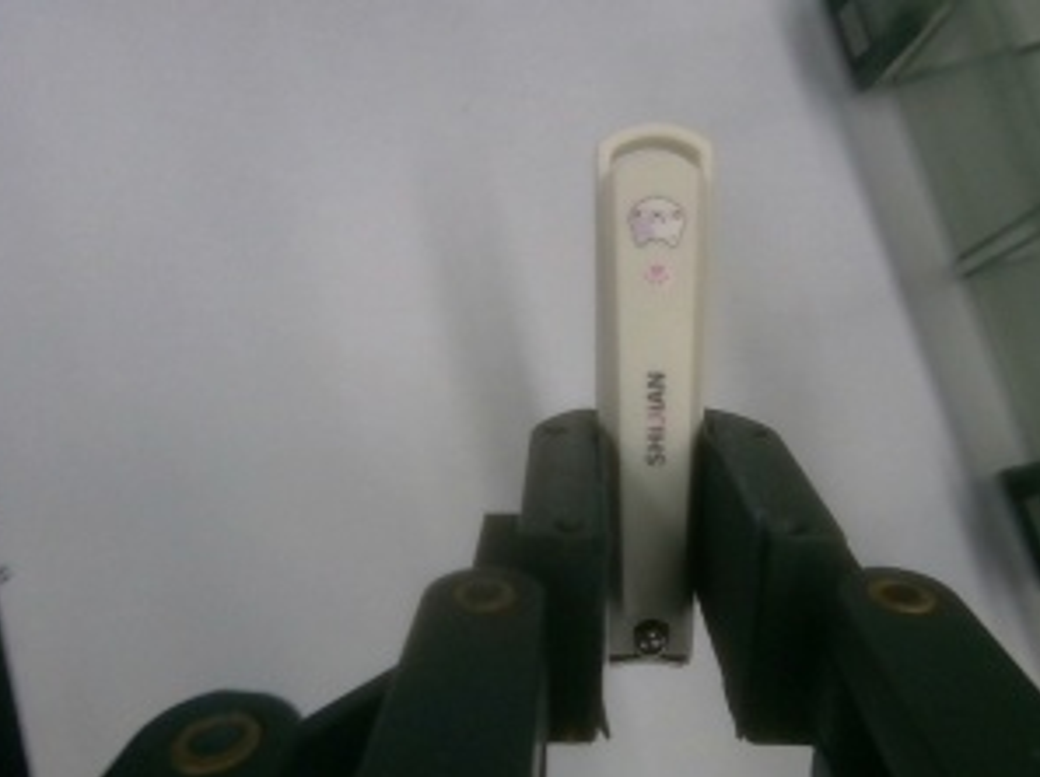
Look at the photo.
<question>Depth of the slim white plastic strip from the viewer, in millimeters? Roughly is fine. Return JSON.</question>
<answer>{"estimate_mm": 78}</answer>
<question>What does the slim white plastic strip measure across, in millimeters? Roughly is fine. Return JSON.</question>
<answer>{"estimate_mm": 11}</answer>
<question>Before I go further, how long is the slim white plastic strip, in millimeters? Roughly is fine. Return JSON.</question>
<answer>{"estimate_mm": 62}</answer>
